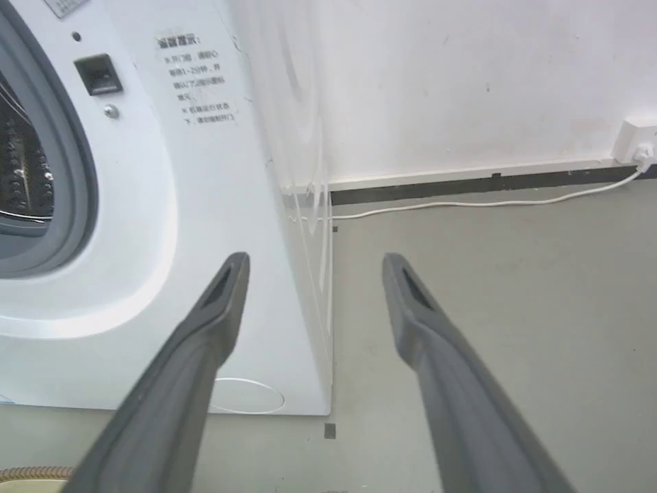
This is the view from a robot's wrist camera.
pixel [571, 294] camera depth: 60.6 cm.
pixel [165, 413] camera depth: 6.0 cm.
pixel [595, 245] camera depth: 67.6 cm.
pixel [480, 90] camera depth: 68.3 cm.
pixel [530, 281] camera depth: 63.6 cm.
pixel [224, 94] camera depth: 17.8 cm.
